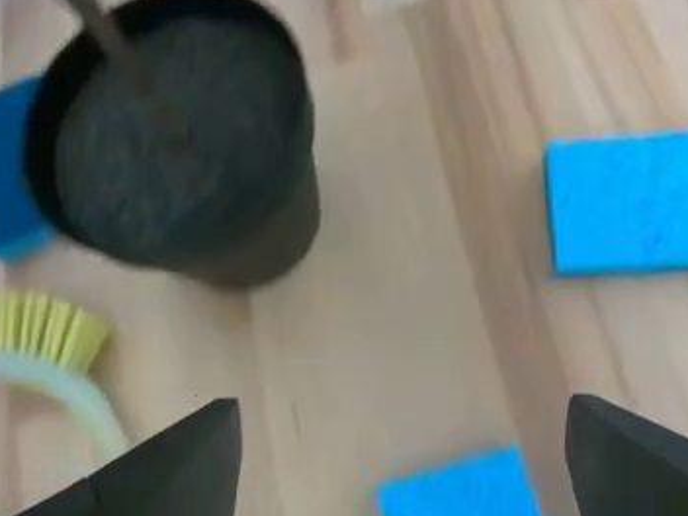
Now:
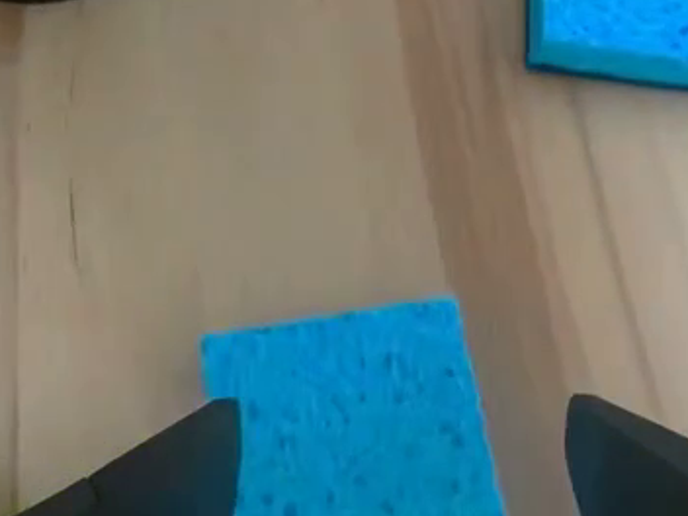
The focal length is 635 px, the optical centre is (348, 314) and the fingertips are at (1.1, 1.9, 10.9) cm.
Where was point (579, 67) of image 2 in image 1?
[590, 272]
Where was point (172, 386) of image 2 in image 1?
[362, 512]
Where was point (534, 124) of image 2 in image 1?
[565, 314]
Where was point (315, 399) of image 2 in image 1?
out of view
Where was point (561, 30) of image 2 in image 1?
[571, 257]
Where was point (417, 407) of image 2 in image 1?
[500, 514]
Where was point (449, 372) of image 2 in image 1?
[518, 490]
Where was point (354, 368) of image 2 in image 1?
[461, 494]
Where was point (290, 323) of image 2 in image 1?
[421, 472]
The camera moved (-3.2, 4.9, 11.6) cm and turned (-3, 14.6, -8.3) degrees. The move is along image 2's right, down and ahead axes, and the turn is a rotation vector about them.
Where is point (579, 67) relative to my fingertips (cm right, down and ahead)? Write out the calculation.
Match in image 1: (590, 272)
Lens distortion: small
With the camera's turn undone = (590, 272) rotated by (3, -14.6, 8.3) degrees = (424, 264)
Disparity in y = 264 − 67 = 197 px
Pixels from centre = 264 − 314 = -50 px
Depth = (focal length × move down − pixels from centre × move ahead) / disparity = (635 × 4.9 − (-50) × 11.6) / 197 = (3111.5 − (-580)) / 197 = 3691.5 / 197 = 18.7 cm
Right of the camera = (x − centre x) × depth / focal length = (579 − 348) × 18.7 / 635 = 6.8 cm
Down from the camera = (y − centre y) × depth / focal length = (67 − 314) × 18.7 / 635 = -7.3 cm
From the fingertips = (right, down, depth) − fingertips = (6.8, -7.3, 18.7) − (1.1, 1.9, 10.9) = (5.7, -9.2, 7.8) cm
Between the fingers? no
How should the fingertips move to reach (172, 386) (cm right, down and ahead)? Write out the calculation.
Match in image 1: (362, 512)
Lens distortion: small
With the camera's turn undone = (362, 512) rotated by (3, -14.6, 8.3) degrees = (172, 470)
Disparity in y = 470 − 386 = 84 px
Pixels from centre = 470 − 314 = 156 px
Depth = (focal length × move down − pixels from centre × move ahead) / disparity = (635 × 4.9 − 156 × 11.6) / 84 = (3111.5 − 1809.6) / 84 = 1301.9 / 84 = 15.5 cm
Right of the camera = (x − centre x) × depth / focal length = (172 − 348) × 15.5 / 635 = -4.3 cm
Down from the camera = (y − centre y) × depth / focal length = (386 − 314) × 15.5 / 635 = 1.8 cm
From the fingertips = (right, down, depth) − fingertips = (-4.3, 1.8, 15.5) − (1.1, 1.9, 10.9) = (-5.4, -0.1, 4.6) cm
Between the fingers? no
